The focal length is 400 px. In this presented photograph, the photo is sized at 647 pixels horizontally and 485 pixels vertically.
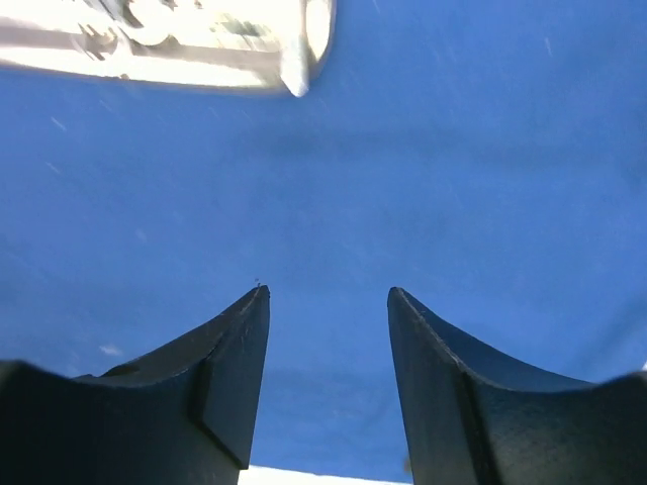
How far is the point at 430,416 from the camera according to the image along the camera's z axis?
3.45 inches

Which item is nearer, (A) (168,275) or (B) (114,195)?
(B) (114,195)

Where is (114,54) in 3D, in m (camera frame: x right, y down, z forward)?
(-0.117, -0.105, 0.212)

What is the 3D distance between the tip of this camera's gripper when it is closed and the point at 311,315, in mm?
135

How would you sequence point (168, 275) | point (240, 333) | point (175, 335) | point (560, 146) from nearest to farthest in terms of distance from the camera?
1. point (240, 333)
2. point (560, 146)
3. point (168, 275)
4. point (175, 335)

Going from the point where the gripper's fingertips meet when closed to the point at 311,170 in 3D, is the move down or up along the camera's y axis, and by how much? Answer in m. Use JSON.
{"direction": "up", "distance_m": 0.064}

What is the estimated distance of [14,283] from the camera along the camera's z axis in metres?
0.285

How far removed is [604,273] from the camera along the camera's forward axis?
0.254 m

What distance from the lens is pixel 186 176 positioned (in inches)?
9.55

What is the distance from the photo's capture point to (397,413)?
12.63 inches

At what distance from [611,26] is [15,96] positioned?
0.323 m

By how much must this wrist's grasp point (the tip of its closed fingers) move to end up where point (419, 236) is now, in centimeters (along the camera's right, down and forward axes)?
(5.6, -2.5, 10.2)

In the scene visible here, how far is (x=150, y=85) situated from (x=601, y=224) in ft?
0.908

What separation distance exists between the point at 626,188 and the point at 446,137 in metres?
0.111

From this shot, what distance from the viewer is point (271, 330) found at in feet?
0.945

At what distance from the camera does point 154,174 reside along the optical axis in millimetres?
243

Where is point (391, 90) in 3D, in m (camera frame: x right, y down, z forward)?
(0.032, -0.085, 0.214)

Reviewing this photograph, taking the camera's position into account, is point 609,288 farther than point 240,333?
Yes

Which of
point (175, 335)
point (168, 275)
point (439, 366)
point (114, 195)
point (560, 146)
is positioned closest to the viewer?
point (439, 366)

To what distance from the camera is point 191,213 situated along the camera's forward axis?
0.253m

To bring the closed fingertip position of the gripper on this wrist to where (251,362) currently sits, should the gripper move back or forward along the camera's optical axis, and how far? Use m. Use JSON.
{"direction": "back", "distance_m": 0.035}

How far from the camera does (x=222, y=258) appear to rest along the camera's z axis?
0.265m

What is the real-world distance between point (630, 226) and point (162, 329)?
32.1 centimetres

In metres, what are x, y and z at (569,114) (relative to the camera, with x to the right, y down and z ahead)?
(0.129, -0.073, 0.213)

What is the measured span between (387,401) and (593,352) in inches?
6.07

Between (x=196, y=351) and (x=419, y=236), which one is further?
(x=419, y=236)
